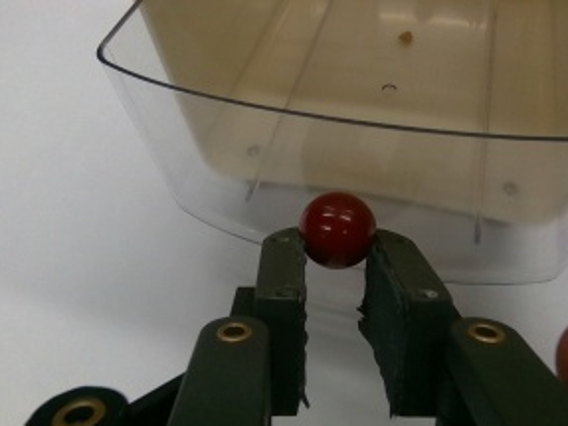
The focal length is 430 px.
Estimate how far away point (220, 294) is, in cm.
16.0
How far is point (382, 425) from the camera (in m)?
0.13
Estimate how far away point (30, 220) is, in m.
0.19
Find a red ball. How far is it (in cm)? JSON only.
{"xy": [337, 226], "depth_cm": 9.7}
